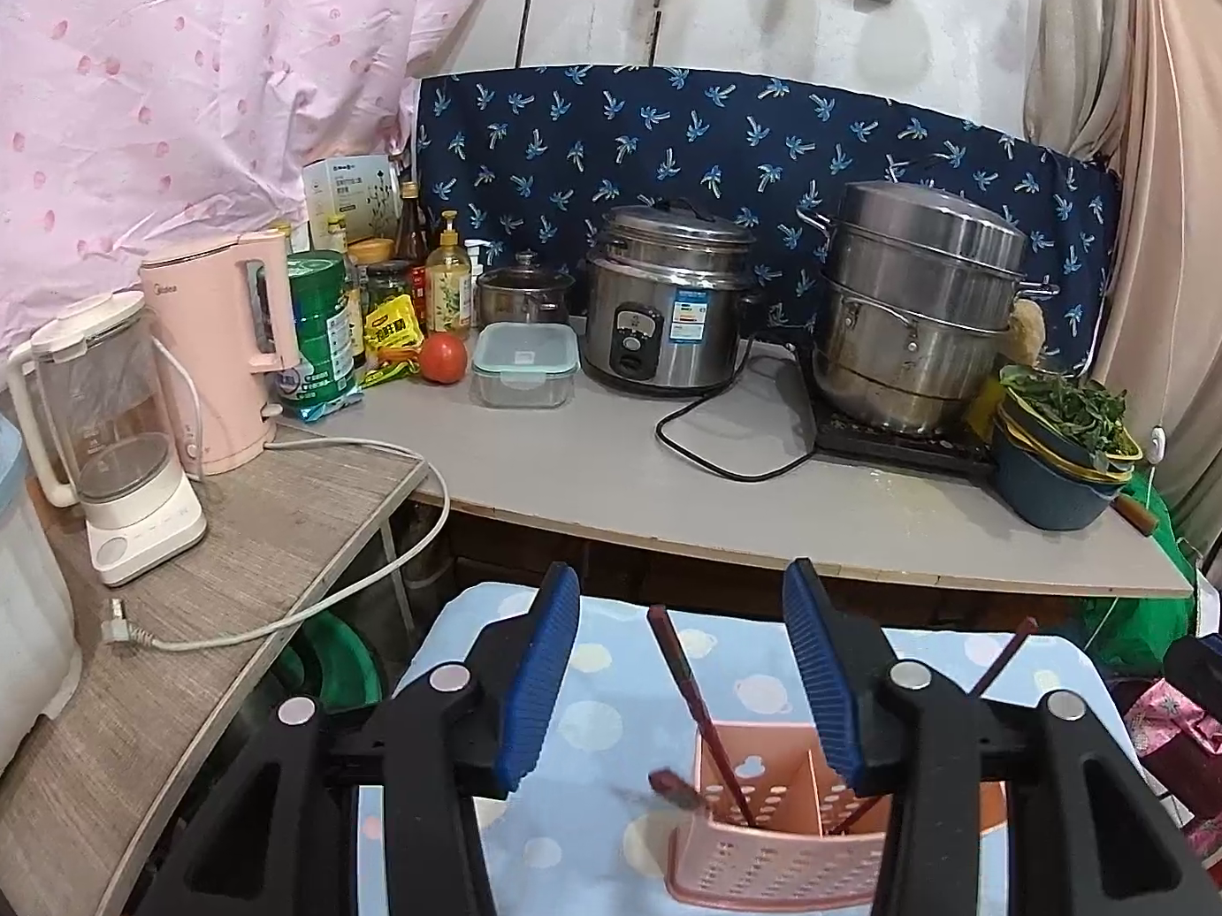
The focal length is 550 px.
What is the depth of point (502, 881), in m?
0.24
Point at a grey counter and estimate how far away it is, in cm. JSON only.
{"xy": [855, 511], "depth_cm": 61.8}
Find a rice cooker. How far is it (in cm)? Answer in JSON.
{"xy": [665, 303], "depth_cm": 73.2}
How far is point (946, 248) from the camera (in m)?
0.58
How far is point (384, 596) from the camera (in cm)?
59.8
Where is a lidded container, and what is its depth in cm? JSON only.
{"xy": [525, 365], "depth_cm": 70.0}
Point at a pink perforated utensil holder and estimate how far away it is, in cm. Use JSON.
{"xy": [771, 843], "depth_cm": 18.6}
